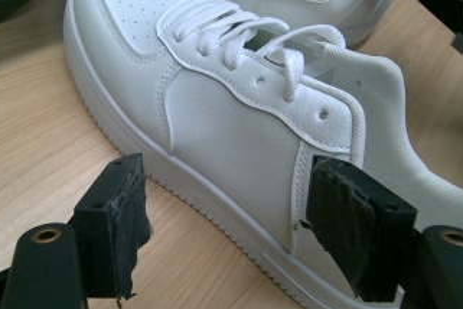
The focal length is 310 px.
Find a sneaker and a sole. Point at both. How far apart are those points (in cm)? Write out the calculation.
Sneaker: at (228, 111), depth ≈ 14.8 cm
Sole: at (318, 296), depth ≈ 17.2 cm
Gap in the image plane ≈ 11.0 cm
Depth gap = 17.2 - 14.8 = 2.4 cm
Total distance = sqrt(gap in the image plane^2 + depth gap^2) = sqrt(11.0^2 + 2.4^2) = 11.3 cm
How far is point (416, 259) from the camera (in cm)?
6.8
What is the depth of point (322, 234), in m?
0.09
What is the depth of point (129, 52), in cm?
16.3
